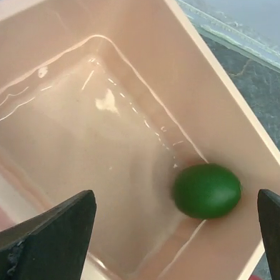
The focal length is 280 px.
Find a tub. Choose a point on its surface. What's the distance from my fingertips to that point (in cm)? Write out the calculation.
Where the fingertips would meet: pixel (175, 196), depth ≈ 14.9 cm
Tub: pixel (32, 31), depth ≈ 21.7 cm
Ahead = object depth − fingertip depth = 21.7 − 14.9 = 6.8 cm
Right of the fingertips ≈ -11.3 cm
Down from the fingertips ≈ -12.0 cm
Total distance = √(ahead² + right² + down²) = √(6.8² + (-11.3)² + (-12.0)²) = 17.8 cm
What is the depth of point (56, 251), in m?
0.103
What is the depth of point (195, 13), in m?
0.441
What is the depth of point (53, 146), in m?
0.316
